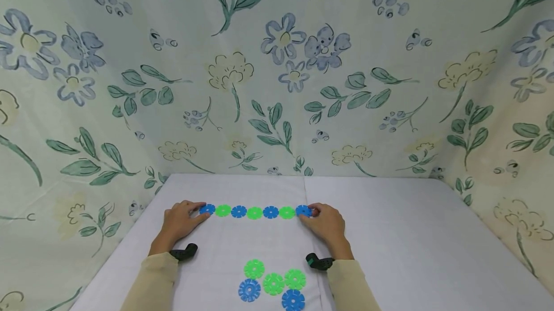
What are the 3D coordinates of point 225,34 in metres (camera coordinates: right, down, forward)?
(-0.118, -0.311, 0.480)

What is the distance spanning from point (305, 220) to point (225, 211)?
242 millimetres

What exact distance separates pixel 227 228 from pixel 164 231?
0.162m

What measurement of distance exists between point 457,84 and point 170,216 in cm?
85.4

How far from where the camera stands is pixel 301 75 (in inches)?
21.01

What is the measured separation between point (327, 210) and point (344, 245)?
0.105m

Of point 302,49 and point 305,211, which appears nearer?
point 302,49

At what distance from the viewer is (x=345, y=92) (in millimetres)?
575

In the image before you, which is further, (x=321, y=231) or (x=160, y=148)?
(x=160, y=148)

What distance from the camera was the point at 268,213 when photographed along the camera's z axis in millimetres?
635

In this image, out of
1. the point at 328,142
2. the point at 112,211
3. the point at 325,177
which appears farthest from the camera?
the point at 325,177

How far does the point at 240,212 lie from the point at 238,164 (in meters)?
0.193

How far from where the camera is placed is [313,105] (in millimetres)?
601

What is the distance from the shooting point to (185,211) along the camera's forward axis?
591 millimetres

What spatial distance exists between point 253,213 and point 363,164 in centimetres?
41.9

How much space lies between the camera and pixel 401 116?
62.1 centimetres

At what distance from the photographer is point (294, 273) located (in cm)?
48.9

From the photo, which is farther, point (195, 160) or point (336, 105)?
point (195, 160)

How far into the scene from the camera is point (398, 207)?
69.1 centimetres

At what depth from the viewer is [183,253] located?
49.7 cm

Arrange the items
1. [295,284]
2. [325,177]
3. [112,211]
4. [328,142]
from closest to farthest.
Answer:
[295,284], [112,211], [328,142], [325,177]

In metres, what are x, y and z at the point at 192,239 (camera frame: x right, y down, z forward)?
(-0.225, 0.249, 0.555)

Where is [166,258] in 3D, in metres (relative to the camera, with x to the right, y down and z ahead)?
(-0.243, 0.252, 0.457)
